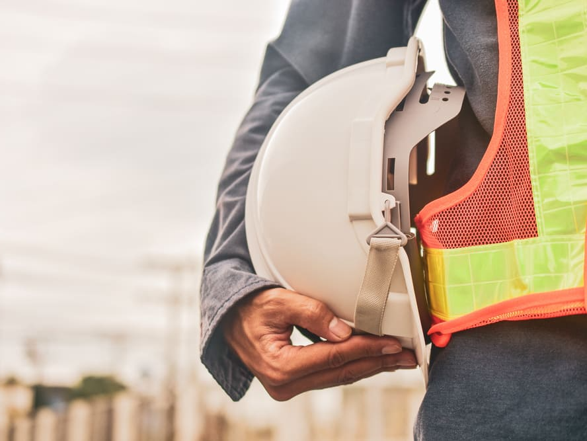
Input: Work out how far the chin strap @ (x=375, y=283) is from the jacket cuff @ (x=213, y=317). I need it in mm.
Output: 178 mm.
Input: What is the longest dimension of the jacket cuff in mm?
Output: 130 mm.
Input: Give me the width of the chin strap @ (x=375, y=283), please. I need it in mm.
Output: 21 mm.
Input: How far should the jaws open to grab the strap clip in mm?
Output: 35 mm.
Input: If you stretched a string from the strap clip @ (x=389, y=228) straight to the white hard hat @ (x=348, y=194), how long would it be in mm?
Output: 52 mm.
